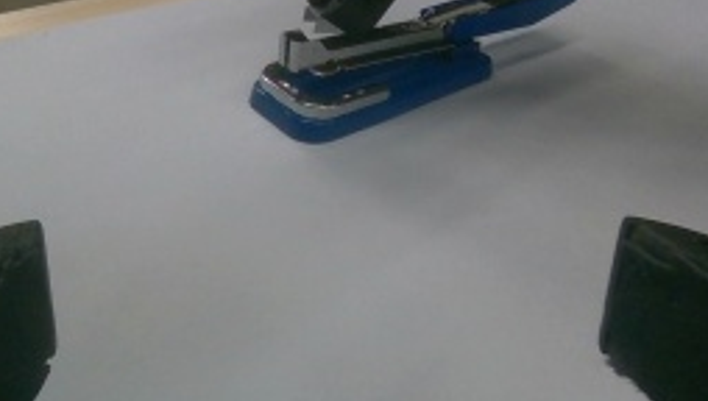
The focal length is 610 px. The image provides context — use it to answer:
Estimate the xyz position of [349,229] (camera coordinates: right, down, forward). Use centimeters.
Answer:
(-0.2, 1.1, 23.3)

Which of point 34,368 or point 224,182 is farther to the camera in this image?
point 224,182

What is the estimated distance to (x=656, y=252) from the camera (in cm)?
9.0

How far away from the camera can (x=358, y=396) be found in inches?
6.89

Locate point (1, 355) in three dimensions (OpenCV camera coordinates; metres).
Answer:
(-0.044, 0.019, 0.070)

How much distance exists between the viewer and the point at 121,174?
245 mm

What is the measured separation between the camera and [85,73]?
310 mm

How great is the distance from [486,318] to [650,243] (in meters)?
0.118

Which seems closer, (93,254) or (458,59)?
(93,254)

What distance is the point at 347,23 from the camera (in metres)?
0.274

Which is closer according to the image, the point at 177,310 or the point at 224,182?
the point at 177,310

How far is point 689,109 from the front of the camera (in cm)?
34.1

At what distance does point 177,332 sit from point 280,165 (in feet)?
0.325

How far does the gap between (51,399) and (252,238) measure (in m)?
0.090

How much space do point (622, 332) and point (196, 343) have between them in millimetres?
125

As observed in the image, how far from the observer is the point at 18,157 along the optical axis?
0.806ft

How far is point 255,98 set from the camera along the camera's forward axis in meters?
0.294

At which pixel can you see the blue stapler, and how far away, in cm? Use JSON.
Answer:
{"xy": [399, 68], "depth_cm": 31.1}
